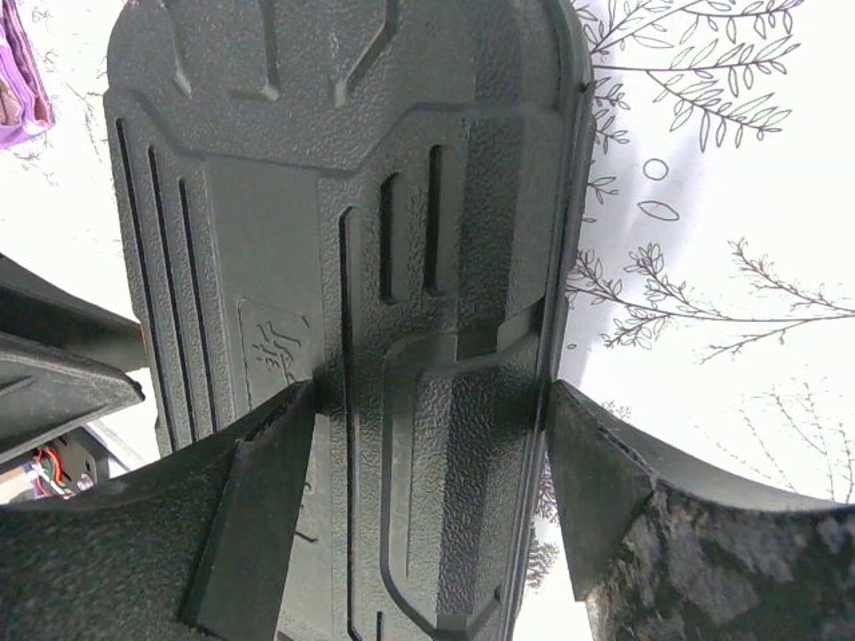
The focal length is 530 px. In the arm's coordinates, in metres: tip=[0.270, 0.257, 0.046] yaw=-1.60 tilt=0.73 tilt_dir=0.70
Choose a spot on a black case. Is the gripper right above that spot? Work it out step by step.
Black case: pixel (352, 179)
Going straight down, the gripper lands at: (430, 391)
Gap right in the image ≈ -0.007 m
Gap up in the image ≈ 0.060 m
Image right, in the arm's axes = (cos(yaw), sin(yaw)) = (cos(-1.60), sin(-1.60)) = (-0.029, -1.000)
Image up, in the arm's axes = (-sin(yaw), cos(yaw)) = (1.000, -0.029)
Move = gap right × image right + gap up × image up = -0.007 × (-0.029, -1.000) + 0.060 × (1.000, -0.029) = (0.060, 0.005) m
Target = tip + move = (0.270, 0.257) + (0.060, 0.005) = (0.330, 0.262) m
Distance to move = √(0.060² + 0.005²) = 0.060 m
Lined up (within 0.02 m)? 0.060 ≥ 0.02, so no
